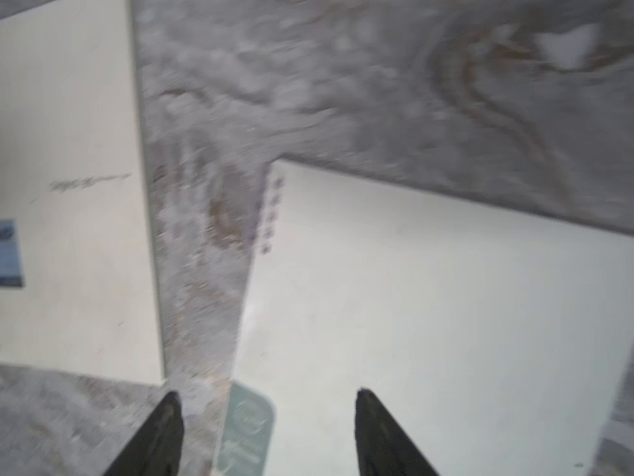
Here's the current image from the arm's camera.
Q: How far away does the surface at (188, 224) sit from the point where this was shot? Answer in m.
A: 0.210
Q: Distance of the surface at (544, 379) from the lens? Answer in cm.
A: 18.4
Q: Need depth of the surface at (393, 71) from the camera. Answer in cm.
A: 18.2
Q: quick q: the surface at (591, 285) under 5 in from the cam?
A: no
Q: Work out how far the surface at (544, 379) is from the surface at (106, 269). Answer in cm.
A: 28.1
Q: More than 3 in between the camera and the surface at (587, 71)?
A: yes
